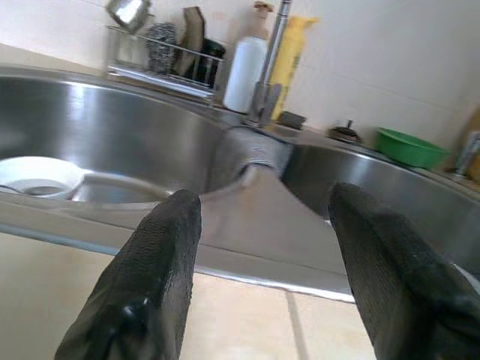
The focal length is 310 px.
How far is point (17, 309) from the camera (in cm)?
11.2
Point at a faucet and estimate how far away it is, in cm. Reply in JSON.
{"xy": [267, 94], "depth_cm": 51.7}
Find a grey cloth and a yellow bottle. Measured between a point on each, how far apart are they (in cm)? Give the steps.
Grey cloth: pixel (242, 148), depth ≈ 40.7 cm
Yellow bottle: pixel (294, 40), depth ≈ 55.2 cm
Offset in the image plane ≈ 22.9 cm
Depth offset = 55.2 − 40.7 = 14.5 cm
Straight-line distance = √(offset in the image plane² + depth offset²) = √(22.9² + 14.5²) = 27.1 cm
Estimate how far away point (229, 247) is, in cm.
19.0
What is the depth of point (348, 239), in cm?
8.8
